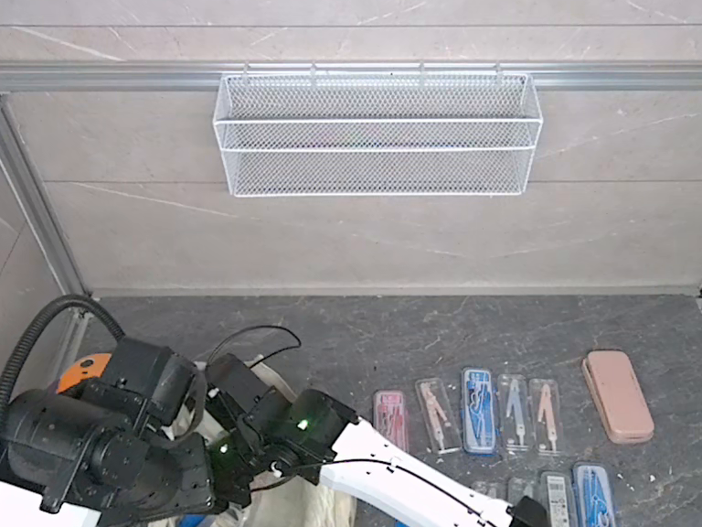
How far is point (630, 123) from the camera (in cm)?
101.4
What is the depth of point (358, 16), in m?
0.885
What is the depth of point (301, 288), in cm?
126.1
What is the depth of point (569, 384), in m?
1.105
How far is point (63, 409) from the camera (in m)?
0.434
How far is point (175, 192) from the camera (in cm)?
109.9
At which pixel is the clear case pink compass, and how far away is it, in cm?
(444, 429), 102.8 cm
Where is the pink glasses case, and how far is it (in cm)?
(620, 396), 106.3 cm
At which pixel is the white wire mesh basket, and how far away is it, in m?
(261, 123), 0.925 m
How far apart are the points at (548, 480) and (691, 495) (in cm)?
21.3
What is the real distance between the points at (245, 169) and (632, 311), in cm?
72.7
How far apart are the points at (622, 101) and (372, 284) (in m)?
0.516
